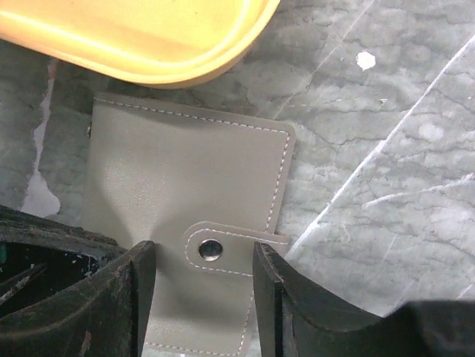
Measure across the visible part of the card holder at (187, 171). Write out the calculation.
True span ≈ 10.9 cm
Edge pixels: (171, 350), (199, 108)
Span in the image = √((199 - 171)² + (350 - 108)²) = 244 px
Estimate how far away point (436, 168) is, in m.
0.156
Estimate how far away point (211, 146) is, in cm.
14.8
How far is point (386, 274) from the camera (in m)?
0.168
